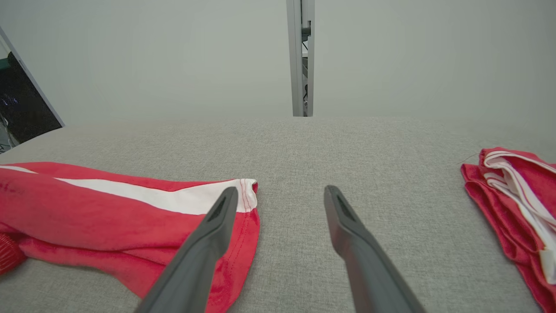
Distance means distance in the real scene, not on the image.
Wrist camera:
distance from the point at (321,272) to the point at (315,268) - 0.2 inches
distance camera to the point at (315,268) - 6.2 inches
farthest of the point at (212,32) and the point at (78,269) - the point at (212,32)
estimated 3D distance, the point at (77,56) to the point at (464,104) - 47.9 inches
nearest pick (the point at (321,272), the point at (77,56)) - the point at (321,272)
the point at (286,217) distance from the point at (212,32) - 24.4 inches
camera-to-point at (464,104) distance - 23.1 inches
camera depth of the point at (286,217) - 7.8 inches
